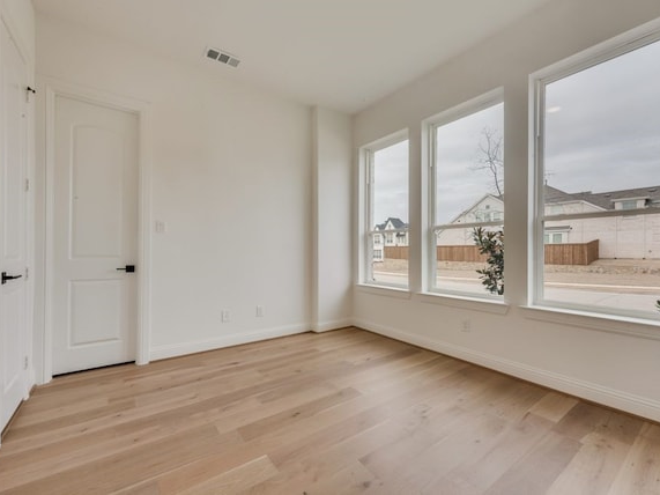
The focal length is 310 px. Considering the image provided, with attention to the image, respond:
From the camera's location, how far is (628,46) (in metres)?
2.15

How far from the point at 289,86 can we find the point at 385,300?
2800 millimetres

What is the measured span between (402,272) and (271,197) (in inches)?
73.3

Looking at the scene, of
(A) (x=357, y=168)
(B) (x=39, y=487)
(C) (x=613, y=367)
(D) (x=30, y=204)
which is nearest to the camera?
(B) (x=39, y=487)

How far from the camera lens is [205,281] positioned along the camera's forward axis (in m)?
3.39

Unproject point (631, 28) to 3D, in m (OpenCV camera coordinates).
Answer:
(2.01, -1.46, 2.04)

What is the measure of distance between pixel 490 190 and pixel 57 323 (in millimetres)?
4018

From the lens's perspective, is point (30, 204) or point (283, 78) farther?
point (283, 78)

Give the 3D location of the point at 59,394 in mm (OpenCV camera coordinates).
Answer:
(-2014, 1099, 2402)

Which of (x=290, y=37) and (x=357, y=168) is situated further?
(x=357, y=168)

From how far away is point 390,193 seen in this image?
4102 mm

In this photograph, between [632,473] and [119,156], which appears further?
[119,156]

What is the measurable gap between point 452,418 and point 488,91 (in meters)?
2.74

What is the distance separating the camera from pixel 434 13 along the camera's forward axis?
8.21 feet

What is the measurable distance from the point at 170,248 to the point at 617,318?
12.3ft

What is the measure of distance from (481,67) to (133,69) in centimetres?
325

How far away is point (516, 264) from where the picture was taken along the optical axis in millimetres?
2654

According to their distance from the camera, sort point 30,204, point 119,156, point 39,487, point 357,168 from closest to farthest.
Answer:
point 39,487, point 30,204, point 119,156, point 357,168

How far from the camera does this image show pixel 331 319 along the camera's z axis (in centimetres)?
425

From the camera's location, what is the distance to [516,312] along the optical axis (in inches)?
104

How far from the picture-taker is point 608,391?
6.92 ft

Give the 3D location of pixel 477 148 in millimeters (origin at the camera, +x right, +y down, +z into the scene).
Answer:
(1488, -992, 3119)

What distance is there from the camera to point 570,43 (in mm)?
2314
